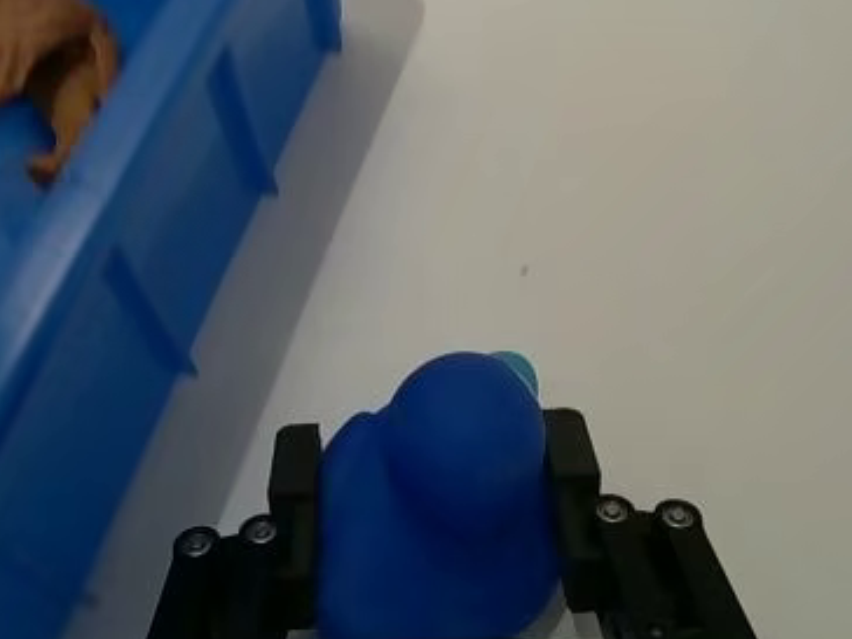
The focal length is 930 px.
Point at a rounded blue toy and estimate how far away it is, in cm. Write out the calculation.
Location: (436, 546)
Endpoints: (324, 511), (543, 490)
Apparent size = sqrt((543 - 324)**2 + (511 - 490)**2) = 220 px
Actual size ~ 3.7 cm
Depth = focal length * actual size / apparent size = 930 * 3.7 / 220 = 15.6 cm
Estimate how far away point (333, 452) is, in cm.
16.0
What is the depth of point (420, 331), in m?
0.200
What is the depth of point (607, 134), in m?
0.228
